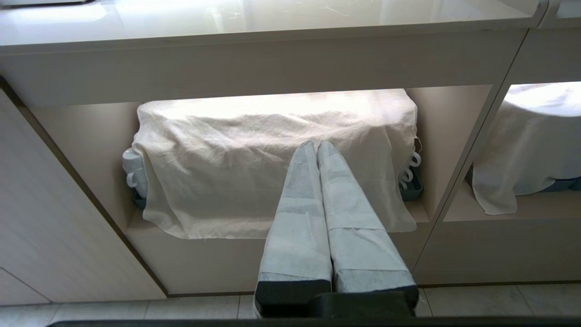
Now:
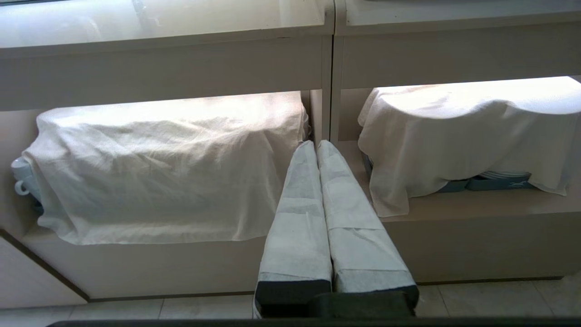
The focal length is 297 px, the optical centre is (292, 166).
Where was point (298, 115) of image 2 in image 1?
[413, 112]
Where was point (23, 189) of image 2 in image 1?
[133, 181]
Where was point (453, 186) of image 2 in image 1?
[558, 185]
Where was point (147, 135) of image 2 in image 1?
[256, 128]
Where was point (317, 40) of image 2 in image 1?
[513, 33]
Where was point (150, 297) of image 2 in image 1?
[227, 293]
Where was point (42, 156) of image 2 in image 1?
[153, 148]
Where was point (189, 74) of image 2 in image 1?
[373, 65]
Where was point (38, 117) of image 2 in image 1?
[139, 109]
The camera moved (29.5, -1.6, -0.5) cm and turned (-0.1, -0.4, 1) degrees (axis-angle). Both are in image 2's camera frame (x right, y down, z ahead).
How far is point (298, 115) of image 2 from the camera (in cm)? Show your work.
Same point in image 1: (413, 112)
Lens distortion: small
Without the rotation = (413, 112) rotated by (0.1, 0.4, -1) degrees = (414, 109)
Shift in x = 414 − 298 = 116 px
Pixels from centre = 414 − 292 = 122 px
Depth = (focal length × move right − pixels from centre × move ahead) ÷ shift = (297 × 29.5 − 122 × (-0.5)) ÷ 116 = (8761.5 − (-61)) ÷ 116 = 8822.5 ÷ 116 = 76.1 cm
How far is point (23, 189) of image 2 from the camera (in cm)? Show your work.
Same point in image 1: (133, 181)
Lens distortion: small
Without the rotation = (133, 181) rotated by (0.1, 0.4, -1) degrees = (136, 183)
Shift in x = 136 − 23 = 113 px
Pixels from centre = 136 − 292 = -156 px
Depth = (focal length × move right − pixels from centre × move ahead) ÷ shift = (297 × 29.5 − (-156) × (-0.5)) ÷ 113 = (8761.5 − 78) ÷ 113 = 8683.5 ÷ 113 = 76.8 cm
